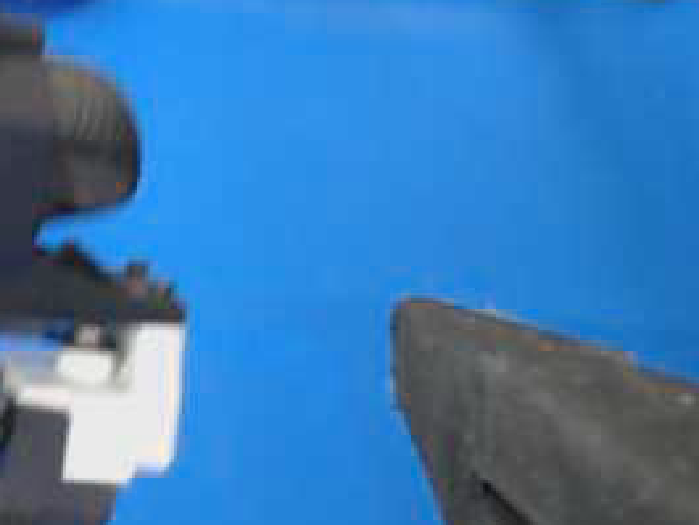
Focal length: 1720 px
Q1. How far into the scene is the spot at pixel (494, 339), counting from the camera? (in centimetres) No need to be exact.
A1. 14 cm or so.

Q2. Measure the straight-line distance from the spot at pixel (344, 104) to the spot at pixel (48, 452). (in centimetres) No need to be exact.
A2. It's about 43 cm.

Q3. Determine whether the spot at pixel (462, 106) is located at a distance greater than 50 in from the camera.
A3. no

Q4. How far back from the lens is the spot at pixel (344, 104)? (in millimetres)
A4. Looks like 695 mm.

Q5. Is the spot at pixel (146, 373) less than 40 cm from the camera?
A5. yes

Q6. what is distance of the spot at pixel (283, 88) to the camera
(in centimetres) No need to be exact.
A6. 69 cm from the camera.

